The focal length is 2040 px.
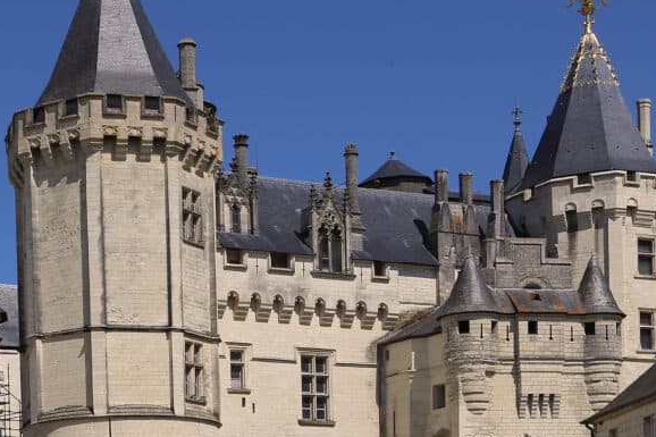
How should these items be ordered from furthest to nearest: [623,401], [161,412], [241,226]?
1. [241,226]
2. [161,412]
3. [623,401]

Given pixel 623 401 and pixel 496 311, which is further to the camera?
pixel 496 311

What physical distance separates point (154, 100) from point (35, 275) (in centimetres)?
455

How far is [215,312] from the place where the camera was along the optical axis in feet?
147

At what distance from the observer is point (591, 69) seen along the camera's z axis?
54.9 metres

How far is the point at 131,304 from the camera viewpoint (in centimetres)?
4276

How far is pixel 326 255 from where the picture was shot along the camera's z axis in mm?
51860

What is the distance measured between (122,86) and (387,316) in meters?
11.4

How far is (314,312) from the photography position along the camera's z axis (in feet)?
167

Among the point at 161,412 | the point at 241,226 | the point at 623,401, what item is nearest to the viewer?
the point at 623,401

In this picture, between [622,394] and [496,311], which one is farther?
[496,311]

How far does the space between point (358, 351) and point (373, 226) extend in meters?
3.89

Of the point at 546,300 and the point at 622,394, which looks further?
the point at 546,300

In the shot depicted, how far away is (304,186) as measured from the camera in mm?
53847

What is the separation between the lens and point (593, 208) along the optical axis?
174ft

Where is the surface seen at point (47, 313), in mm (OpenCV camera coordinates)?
(-6001, 2036, 43386)

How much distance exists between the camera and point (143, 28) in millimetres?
45624

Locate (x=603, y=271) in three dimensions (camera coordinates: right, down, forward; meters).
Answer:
(7.02, 1.37, 52.47)

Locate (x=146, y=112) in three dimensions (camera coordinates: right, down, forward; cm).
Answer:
(-385, -225, 4337)

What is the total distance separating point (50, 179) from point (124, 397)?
5.14 metres

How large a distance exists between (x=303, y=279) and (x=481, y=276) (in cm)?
453

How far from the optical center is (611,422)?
1440 inches

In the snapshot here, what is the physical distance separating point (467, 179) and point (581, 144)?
315 centimetres
